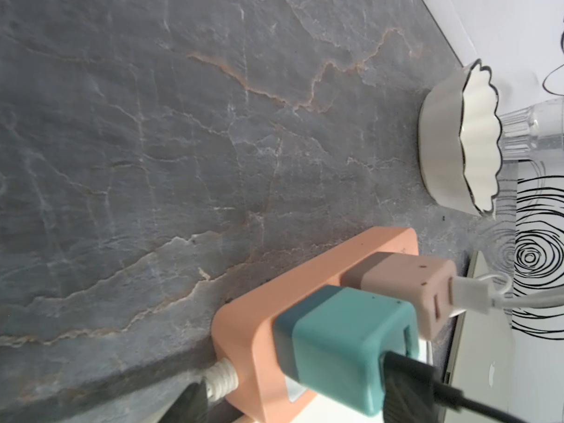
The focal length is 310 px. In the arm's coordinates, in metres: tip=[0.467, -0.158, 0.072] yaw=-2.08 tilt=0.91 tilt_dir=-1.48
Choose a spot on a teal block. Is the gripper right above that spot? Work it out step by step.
Teal block: pixel (339, 351)
Spot straight below the gripper: (191, 340)
Error right in the picture ≈ 0.018 m
Error up in the picture ≈ 0.008 m (measured in the arm's xy plane; from this camera angle, the point appears below the landing spot)
Picture right, in the arm's axes = (cos(yaw), sin(yaw)) = (cos(-2.08), sin(-2.08)) = (-0.487, -0.873)
Picture up, in the arm's axes = (-sin(yaw), cos(yaw)) = (0.873, -0.487)
Move = error right × picture right + error up × picture up = 0.018 × (-0.487, -0.873) + 0.008 × (0.873, -0.487) = (-0.002, -0.020) m
New position = tip + move = (0.467, -0.158) + (-0.002, -0.020) = (0.465, -0.178) m
Length of the move = √((-0.002)² + (-0.020)²) = 0.02010 m
Lined up (within 0.02 m)? 0.02010 ≥ 0.02, so no
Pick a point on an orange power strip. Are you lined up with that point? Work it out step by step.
Orange power strip: pixel (252, 317)
Spot straight below the gripper: (191, 340)
Error right in the picture ≈ 0.014 m
Error up in the picture ≈ 0.011 m
Picture right, in the arm's axes = (cos(yaw), sin(yaw)) = (cos(-2.08), sin(-2.08)) = (-0.487, -0.873)
Picture up, in the arm's axes = (-sin(yaw), cos(yaw)) = (0.873, -0.487)
Move = error right × picture right + error up × picture up = 0.014 × (-0.487, -0.873) + 0.011 × (0.873, -0.487) = (0.003, -0.018) m
New position = tip + move = (0.467, -0.158) + (0.003, -0.018) = (0.470, -0.176) m
Length of the move = √(0.003² + (-0.018)²) = 0.018 m
Lined up (within 0.02 m)? 0.018 < 0.02, so yes
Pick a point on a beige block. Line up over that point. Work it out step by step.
Beige block: pixel (396, 283)
Spot straight below the gripper: (191, 340)
Error right in the picture ≈ 0.068 m
Error up in the picture ≈ 0.022 m
Picture right, in the arm's axes = (cos(yaw), sin(yaw)) = (cos(-2.08), sin(-2.08)) = (-0.487, -0.873)
Picture up, in the arm's axes = (-sin(yaw), cos(yaw)) = (0.873, -0.487)
Move = error right × picture right + error up × picture up = 0.068 × (-0.487, -0.873) + 0.022 × (0.873, -0.487) = (-0.014, -0.070) m
New position = tip + move = (0.467, -0.158) + (-0.014, -0.070) = (0.453, -0.228) m
Length of the move = √((-0.014)² + (-0.070)²) = 0.071 m
Lined up before the move (within 0.02 m)? 0.071 ≥ 0.02, so no
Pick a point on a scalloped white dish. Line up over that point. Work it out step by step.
Scalloped white dish: pixel (459, 144)
Spot straight below the gripper: (191, 340)
Error right in the picture ≈ 0.218 m
Error up in the picture ≈ 0.108 m
Picture right, in the arm's axes = (cos(yaw), sin(yaw)) = (cos(-2.08), sin(-2.08)) = (-0.487, -0.873)
Picture up, in the arm's axes = (-sin(yaw), cos(yaw)) = (0.873, -0.487)
Move = error right × picture right + error up × picture up = 0.218 × (-0.487, -0.873) + 0.108 × (0.873, -0.487) = (-0.012, -0.243) m
New position = tip + move = (0.467, -0.158) + (-0.012, -0.243) = (0.455, -0.401) m
Length of the move = √((-0.012)² + (-0.243)²) = 0.243 m
Lined up before the move (within 0.02 m)? 0.243 ≥ 0.02, so no
